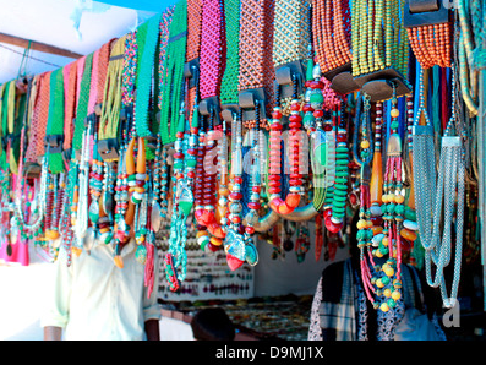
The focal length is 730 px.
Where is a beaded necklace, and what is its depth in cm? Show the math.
Location: (180, 210)
Edges: (173, 290), (183, 102)
Apparent span = √((183 - 173)² + (290 - 102)²) = 188 px
True span ≈ 39.3 cm
Distance = focal length · true span / apparent span = 730 · 39.3 / 188 = 152.6 cm
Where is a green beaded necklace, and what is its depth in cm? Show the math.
Location: (173, 74)
Edges: (165, 143), (181, 0)
Apparent span = √((181 - 165)² + (143 - 0)²) = 144 px
True span ≈ 30.6 cm
Distance = focal length · true span / apparent span = 730 · 30.6 / 144 = 155.1 cm
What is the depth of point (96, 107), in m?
1.768
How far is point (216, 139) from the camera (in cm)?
144.9
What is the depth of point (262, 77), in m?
1.338
